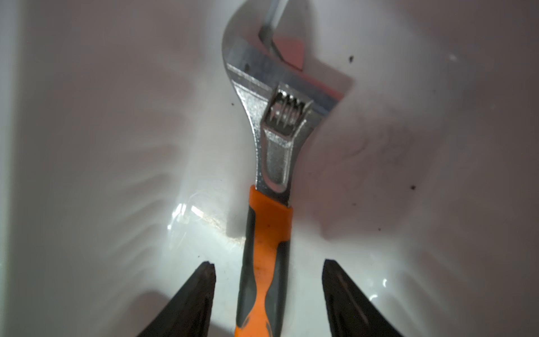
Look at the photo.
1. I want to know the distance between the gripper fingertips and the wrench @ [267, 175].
Around 4.7 centimeters, I'd say.
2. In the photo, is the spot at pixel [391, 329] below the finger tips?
Yes.
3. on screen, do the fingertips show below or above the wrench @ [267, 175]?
The fingertips appear below the wrench @ [267, 175] in the picture.
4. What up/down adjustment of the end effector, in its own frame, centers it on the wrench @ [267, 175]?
You'd move 4.1 centimeters up.
